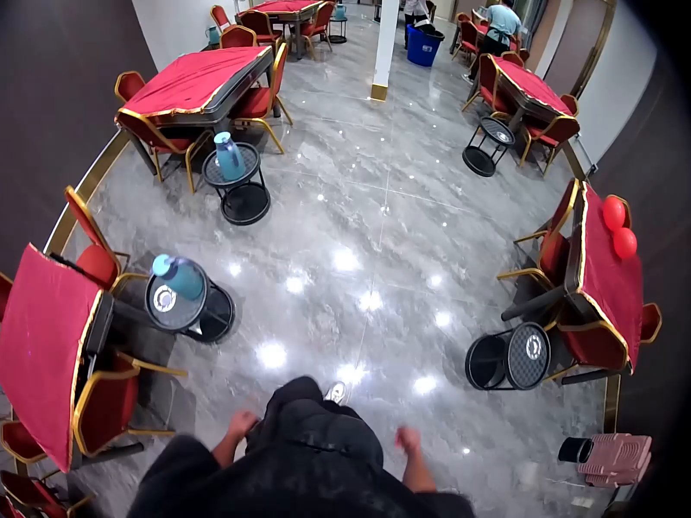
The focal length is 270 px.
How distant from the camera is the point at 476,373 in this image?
1.40 m

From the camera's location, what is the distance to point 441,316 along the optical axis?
5.086 feet

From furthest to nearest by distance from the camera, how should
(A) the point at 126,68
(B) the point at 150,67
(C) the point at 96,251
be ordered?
(B) the point at 150,67 > (A) the point at 126,68 > (C) the point at 96,251

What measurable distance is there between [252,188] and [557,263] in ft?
7.07

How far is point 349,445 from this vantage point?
0.41 metres

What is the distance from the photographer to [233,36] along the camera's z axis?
150.0cm

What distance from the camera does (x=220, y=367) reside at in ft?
4.14

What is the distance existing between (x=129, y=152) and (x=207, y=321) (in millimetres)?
1997

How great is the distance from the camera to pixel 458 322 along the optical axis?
1.55m

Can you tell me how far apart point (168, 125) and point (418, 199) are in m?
1.83

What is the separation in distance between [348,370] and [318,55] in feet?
11.39

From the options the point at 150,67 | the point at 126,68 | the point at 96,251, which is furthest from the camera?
the point at 150,67

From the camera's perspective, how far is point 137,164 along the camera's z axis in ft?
5.67

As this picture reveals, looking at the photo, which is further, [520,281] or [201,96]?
[520,281]

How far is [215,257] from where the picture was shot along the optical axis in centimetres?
154.5

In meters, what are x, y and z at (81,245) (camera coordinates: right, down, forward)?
(-2.048, -0.098, 1.310)

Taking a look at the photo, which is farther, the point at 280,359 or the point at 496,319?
the point at 496,319

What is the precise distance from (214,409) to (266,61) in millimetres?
2308

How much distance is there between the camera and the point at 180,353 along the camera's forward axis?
1246 millimetres

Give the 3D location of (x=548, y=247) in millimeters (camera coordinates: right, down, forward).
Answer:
(1301, -65, 1320)

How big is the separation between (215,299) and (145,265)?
0.66m

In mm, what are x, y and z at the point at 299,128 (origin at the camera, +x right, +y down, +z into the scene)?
(-362, -1116, 2062)

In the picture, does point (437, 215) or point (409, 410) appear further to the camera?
point (437, 215)
